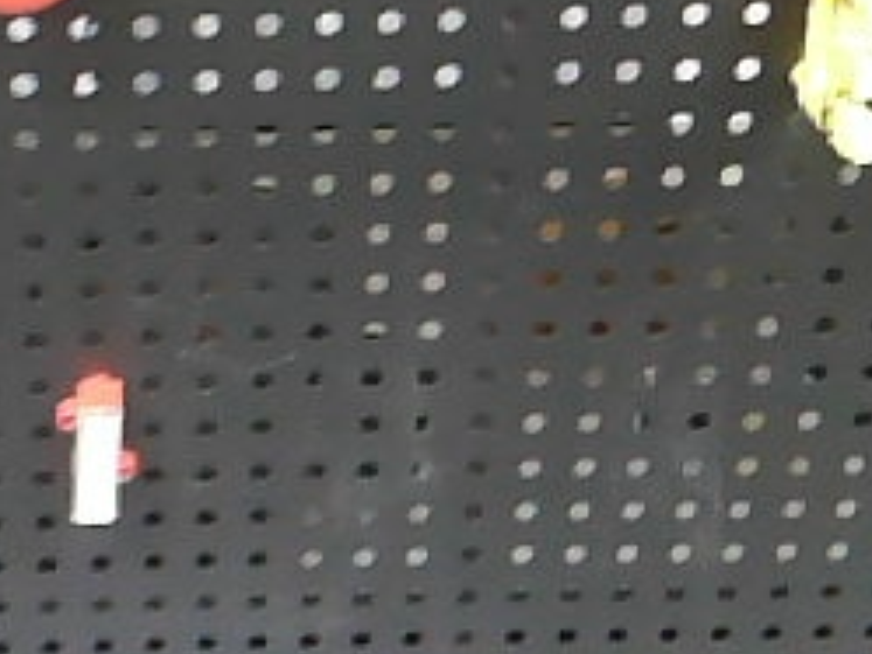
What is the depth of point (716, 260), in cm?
47.7
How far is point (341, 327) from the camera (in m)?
0.48
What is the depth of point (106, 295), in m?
0.48
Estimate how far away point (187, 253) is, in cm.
47.2
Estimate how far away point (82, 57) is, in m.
0.44
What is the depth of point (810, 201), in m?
0.47
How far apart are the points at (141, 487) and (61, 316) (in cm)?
6.0
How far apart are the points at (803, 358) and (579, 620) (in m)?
0.11
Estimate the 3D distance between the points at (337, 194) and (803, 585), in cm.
20.1
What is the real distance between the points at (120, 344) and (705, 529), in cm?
18.7
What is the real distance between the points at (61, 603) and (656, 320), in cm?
19.6
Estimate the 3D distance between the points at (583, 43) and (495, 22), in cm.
2.4
